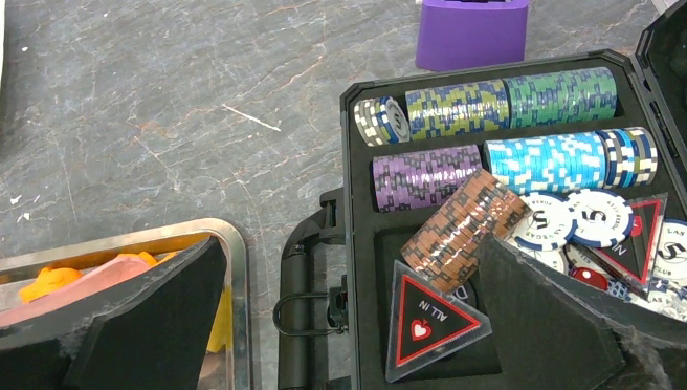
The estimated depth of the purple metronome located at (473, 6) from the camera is 34.1 centimetres.
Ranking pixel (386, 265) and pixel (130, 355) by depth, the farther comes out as pixel (386, 265).
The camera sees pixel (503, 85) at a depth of 30.2 centimetres.
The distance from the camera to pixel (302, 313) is 30.3 centimetres.
